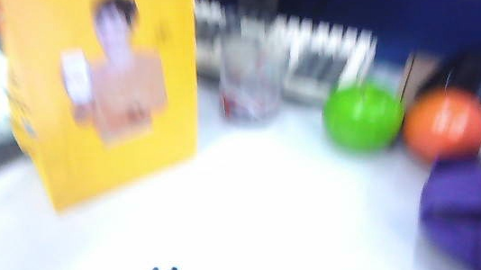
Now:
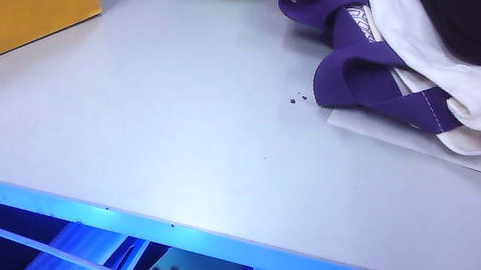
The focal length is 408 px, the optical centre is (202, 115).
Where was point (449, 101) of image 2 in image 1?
out of view
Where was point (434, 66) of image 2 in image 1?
out of view
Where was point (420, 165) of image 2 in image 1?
out of view
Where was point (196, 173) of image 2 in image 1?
out of view
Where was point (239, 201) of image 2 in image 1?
out of view
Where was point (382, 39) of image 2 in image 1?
out of view
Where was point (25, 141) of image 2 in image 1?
out of view
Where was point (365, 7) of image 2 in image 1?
out of view
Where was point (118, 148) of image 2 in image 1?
out of view
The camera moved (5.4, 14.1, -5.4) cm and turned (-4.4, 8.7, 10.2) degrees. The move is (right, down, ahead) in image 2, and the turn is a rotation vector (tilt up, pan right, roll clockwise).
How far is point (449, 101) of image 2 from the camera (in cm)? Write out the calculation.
Match in image 1: out of view, so can't triangulate
Depth ≈ 28.1 cm
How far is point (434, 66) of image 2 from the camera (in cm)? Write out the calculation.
Match in image 1: out of view, so can't triangulate
Depth ≈ 30.4 cm
